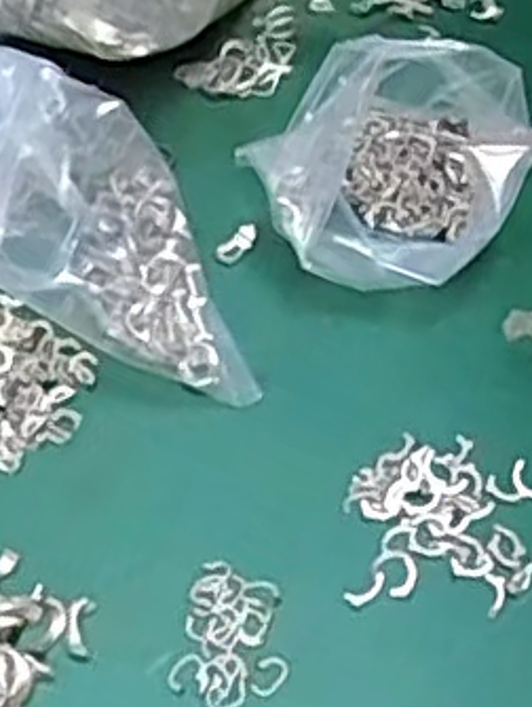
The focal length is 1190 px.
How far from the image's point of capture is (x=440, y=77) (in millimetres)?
460

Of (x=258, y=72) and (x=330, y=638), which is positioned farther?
(x=258, y=72)

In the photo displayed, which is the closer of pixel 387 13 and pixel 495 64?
pixel 495 64

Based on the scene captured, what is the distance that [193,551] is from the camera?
0.42 m

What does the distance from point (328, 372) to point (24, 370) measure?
0.376 feet

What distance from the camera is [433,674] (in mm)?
390

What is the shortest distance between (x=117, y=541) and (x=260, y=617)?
0.188 feet

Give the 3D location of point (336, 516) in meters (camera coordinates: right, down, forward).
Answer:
(0.025, 0.055, 0.427)

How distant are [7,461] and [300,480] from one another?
0.11 meters

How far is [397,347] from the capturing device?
46.8 cm

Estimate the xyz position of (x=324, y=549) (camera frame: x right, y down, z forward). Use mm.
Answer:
(20, 65, 419)

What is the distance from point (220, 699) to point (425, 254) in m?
0.19

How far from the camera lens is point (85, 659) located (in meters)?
0.41

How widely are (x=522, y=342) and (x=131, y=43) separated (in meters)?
0.24

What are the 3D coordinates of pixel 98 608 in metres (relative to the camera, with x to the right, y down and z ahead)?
(-0.053, 0.080, 0.414)

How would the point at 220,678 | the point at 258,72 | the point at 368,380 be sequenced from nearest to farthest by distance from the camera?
the point at 220,678 < the point at 368,380 < the point at 258,72

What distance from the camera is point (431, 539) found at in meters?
0.42

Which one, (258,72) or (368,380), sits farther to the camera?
(258,72)

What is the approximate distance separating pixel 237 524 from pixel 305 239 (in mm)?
110

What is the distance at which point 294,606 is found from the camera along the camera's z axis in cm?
40.9

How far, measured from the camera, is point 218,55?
0.59 m

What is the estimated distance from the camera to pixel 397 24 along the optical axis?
0.60 m

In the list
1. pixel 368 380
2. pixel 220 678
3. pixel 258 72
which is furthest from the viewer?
pixel 258 72
